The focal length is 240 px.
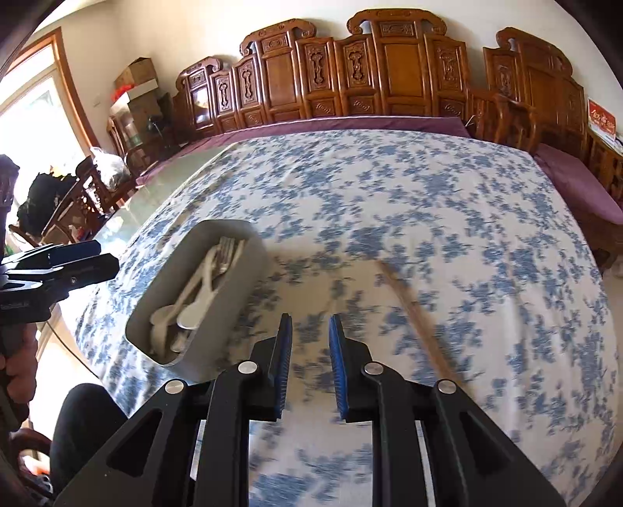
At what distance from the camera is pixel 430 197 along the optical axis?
344 mm

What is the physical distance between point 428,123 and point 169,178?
3.638 feet

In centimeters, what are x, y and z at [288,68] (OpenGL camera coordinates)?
(-12.7, 113.2, -105.3)

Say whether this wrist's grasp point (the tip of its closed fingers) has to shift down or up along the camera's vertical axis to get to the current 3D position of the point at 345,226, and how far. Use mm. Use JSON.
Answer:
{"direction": "up", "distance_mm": 89}

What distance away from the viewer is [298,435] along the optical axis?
0.17 m

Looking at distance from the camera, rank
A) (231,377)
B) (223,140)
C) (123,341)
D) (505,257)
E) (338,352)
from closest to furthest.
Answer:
(231,377)
(338,352)
(505,257)
(123,341)
(223,140)

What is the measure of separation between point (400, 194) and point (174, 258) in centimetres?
35.9

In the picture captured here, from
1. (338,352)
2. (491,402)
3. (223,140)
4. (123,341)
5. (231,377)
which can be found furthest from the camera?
(223,140)

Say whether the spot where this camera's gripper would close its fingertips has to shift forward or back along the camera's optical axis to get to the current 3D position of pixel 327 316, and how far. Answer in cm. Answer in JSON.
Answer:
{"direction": "forward", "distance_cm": 12.1}

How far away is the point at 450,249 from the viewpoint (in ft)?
0.89

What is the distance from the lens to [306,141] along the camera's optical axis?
1.994ft

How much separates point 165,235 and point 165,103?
1.94m

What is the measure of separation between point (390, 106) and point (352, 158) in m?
0.84

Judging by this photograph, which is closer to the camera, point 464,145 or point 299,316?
point 299,316

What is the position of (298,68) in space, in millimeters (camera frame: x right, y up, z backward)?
(-69, 1111, -1037)

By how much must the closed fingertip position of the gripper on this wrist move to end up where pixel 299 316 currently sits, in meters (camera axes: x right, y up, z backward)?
(-0.013, -0.022, -0.128)

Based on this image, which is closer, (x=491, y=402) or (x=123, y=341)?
(x=491, y=402)

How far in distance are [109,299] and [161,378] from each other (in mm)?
261

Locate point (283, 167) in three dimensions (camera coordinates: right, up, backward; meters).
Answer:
(-0.061, 0.220, -0.518)

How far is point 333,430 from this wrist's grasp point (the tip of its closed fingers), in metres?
0.12

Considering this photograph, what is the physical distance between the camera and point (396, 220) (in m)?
0.33

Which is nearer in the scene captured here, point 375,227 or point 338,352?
point 338,352

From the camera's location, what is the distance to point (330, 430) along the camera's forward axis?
0.562 ft

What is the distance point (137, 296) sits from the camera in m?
0.33

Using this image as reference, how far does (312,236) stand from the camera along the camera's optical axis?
339 mm

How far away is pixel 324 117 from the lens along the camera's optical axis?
1.15 m

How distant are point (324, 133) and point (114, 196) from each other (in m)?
1.62
